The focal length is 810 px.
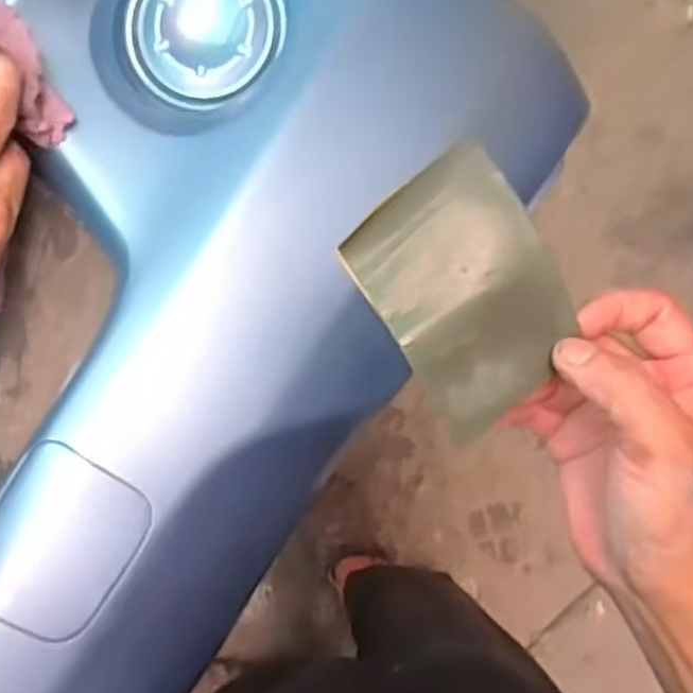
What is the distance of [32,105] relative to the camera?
45.7 centimetres

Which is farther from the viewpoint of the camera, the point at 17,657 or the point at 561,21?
the point at 561,21

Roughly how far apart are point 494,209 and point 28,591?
0.976 ft

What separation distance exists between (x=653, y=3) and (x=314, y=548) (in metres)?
0.98

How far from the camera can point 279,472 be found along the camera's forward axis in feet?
1.63

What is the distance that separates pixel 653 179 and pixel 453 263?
3.495 feet

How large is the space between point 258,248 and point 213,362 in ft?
0.22

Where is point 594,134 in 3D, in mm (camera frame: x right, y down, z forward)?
(367, -312, 1298)

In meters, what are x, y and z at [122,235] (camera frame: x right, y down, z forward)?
(-0.126, -0.062, 0.454)

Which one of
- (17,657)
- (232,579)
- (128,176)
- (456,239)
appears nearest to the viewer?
(456,239)

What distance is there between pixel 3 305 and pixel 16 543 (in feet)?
0.52

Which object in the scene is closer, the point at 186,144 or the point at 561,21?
the point at 186,144

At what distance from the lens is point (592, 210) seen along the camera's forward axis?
130.9 cm

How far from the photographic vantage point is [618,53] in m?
1.39

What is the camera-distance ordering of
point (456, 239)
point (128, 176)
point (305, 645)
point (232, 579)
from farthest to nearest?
1. point (305, 645)
2. point (232, 579)
3. point (128, 176)
4. point (456, 239)

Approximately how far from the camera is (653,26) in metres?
1.35

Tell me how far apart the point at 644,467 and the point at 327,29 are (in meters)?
0.32

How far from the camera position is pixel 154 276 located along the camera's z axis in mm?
447

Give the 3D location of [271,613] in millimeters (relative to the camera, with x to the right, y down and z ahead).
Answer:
(-123, 434, 1267)

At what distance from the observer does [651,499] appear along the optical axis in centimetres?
33.4

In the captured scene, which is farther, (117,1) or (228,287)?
(117,1)

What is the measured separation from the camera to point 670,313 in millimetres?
360

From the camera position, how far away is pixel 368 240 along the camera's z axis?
0.33 metres
